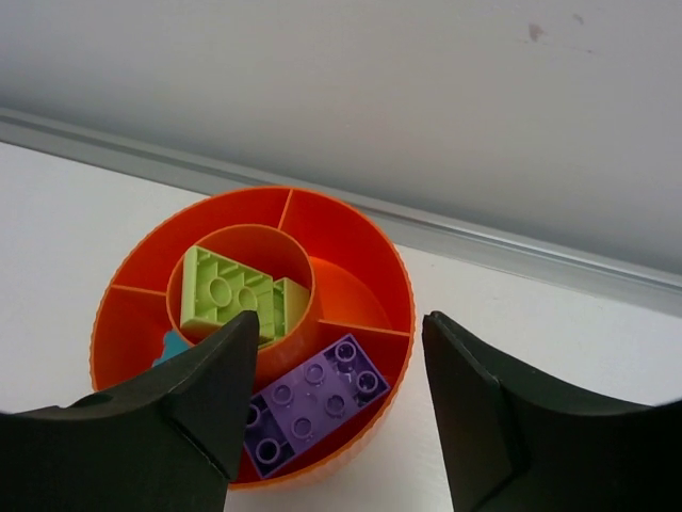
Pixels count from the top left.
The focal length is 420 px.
[request] How far ahead of the fingertips, along the gripper's axis, is the lime green brick at (229, 293)? [cm]
[reply] 2.7 centimeters
[request] Is the purple brick at (314, 403) leftwards compared to the claw? True or false?
[reply] true
[request] I want to know the distance between the gripper fingertips and the metal rail. [cm]
[reply] 23.8 centimeters
[request] Sideways distance, fingertips to the lime green brick at (229, 293)? [cm]
[reply] left: 4.8 centimeters
[request] Say the depth of the purple brick at (314, 403). [cm]
[reply] 17.4 centimeters
